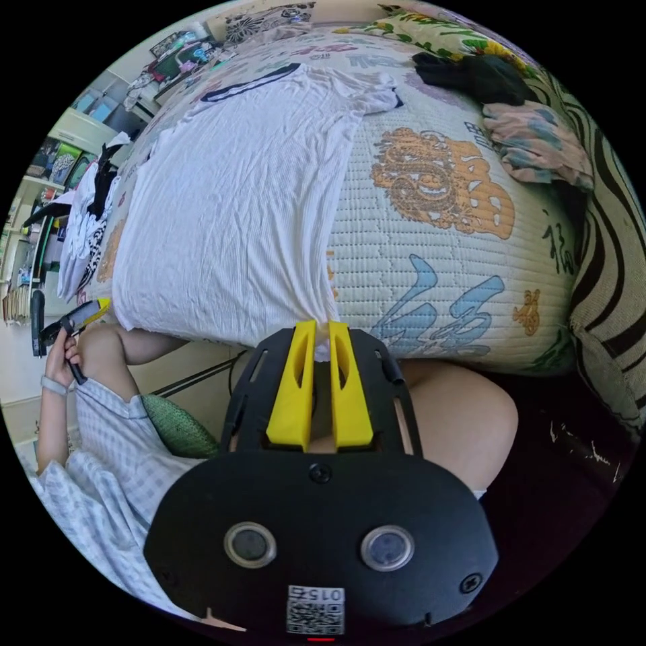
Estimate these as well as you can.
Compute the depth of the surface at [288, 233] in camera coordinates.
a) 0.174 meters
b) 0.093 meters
a
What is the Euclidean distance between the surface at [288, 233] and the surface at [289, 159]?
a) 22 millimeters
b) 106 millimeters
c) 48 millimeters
b
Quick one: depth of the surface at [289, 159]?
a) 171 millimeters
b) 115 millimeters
a
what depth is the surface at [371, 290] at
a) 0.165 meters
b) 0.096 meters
a
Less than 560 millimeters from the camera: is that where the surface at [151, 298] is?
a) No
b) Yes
b
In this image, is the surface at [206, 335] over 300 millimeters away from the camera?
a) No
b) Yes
a
